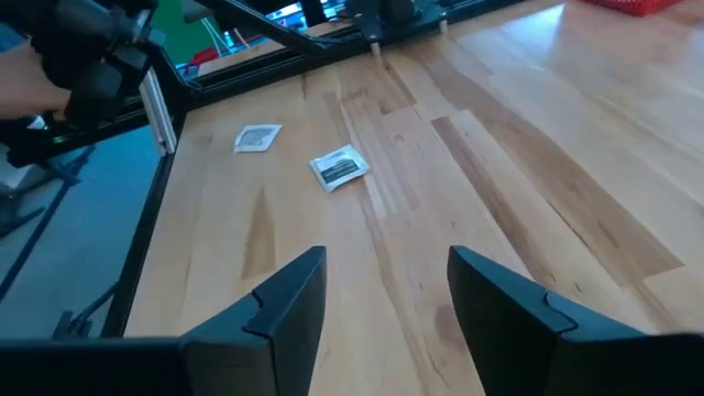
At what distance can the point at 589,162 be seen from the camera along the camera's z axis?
29.8 cm

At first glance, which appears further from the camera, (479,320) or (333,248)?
(333,248)

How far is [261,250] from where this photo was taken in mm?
315

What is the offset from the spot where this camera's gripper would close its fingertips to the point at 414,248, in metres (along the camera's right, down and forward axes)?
(0.032, 0.020, 0.171)

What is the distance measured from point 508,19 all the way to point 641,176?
1.105 feet

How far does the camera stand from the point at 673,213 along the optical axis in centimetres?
24.8

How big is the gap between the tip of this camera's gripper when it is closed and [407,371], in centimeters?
14.1

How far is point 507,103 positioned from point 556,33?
0.538 ft

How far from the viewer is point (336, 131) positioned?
417 millimetres

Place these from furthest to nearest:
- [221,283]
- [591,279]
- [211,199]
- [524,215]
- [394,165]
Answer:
[211,199], [394,165], [221,283], [524,215], [591,279]

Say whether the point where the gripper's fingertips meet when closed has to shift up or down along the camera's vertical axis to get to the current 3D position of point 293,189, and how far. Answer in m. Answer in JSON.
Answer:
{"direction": "up", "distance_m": 0.028}

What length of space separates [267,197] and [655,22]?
1.613 ft

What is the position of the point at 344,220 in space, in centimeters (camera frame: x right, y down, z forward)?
(-1.3, 1.9, 31.8)

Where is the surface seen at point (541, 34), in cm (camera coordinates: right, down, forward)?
(23.7, -21.3, 46.0)

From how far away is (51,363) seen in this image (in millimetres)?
35

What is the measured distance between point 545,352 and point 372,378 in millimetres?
182

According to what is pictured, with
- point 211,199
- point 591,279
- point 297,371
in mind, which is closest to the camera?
point 297,371

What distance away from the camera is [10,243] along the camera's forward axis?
175.5cm

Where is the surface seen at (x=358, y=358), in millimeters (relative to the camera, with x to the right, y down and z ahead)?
(-1, 103, 231)

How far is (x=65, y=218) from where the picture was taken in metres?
1.796

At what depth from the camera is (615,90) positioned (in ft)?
1.156

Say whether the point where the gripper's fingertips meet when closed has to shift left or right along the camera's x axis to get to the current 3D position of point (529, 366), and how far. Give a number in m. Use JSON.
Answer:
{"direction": "right", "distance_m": 0.021}

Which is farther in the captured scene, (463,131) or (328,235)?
(463,131)

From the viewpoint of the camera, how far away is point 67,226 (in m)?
1.744

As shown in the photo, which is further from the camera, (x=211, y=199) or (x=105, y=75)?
(x=211, y=199)

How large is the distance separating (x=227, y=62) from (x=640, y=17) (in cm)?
61.4

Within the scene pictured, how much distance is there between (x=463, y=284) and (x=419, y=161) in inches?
10.39
